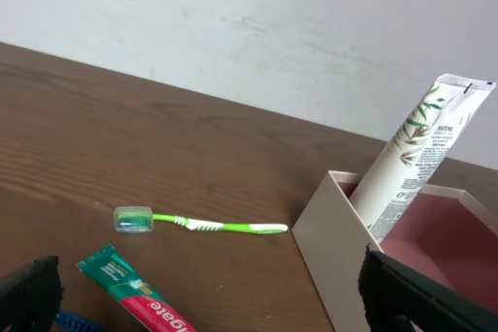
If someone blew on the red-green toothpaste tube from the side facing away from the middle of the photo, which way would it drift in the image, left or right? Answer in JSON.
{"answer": "right"}
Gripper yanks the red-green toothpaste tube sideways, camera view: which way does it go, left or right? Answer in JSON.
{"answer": "right"}
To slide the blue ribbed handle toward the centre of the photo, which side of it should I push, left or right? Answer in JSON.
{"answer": "left"}
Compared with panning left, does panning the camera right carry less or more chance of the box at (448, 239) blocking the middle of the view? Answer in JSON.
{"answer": "more"}
